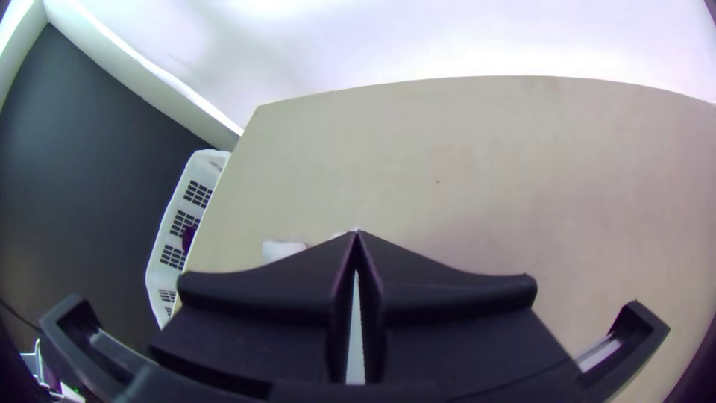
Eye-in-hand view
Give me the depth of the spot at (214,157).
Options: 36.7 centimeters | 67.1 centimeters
67.1 centimeters
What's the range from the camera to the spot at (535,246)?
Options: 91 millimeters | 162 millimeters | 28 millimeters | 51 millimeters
162 millimeters
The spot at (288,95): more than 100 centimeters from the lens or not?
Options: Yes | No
No
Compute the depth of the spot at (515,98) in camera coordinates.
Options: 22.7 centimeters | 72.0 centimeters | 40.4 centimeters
22.7 centimeters
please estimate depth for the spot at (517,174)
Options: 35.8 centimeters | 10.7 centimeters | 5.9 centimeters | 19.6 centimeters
19.6 centimeters
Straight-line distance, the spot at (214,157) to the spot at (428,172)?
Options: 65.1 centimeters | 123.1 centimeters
65.1 centimeters
